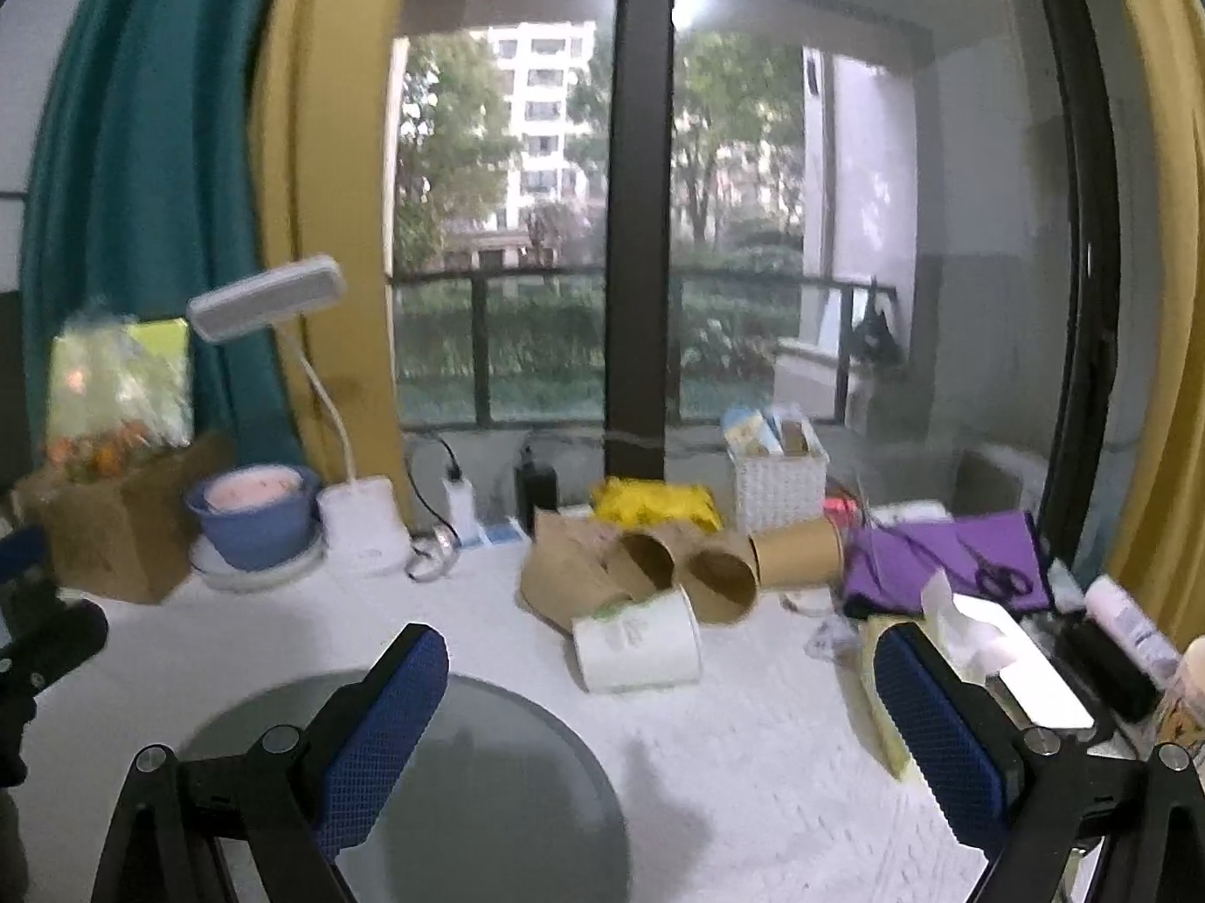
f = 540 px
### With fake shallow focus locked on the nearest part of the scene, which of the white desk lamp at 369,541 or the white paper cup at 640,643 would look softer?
The white desk lamp.

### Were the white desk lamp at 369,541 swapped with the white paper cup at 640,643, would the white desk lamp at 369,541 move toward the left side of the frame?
No.

